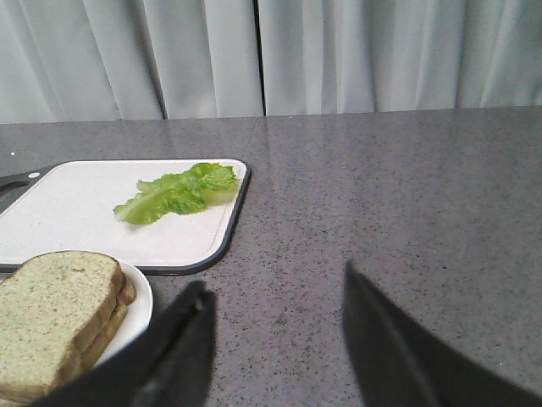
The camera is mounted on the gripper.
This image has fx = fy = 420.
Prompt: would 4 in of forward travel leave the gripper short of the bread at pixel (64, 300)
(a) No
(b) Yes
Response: (b)

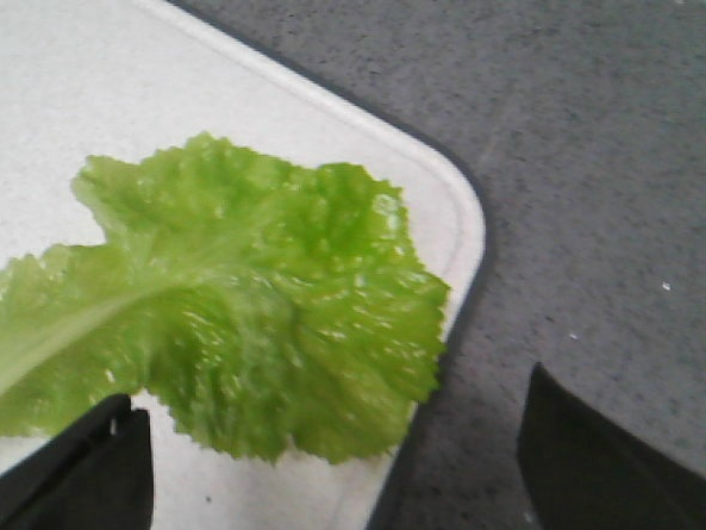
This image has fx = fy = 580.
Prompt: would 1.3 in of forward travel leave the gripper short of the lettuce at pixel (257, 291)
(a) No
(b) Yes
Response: (b)

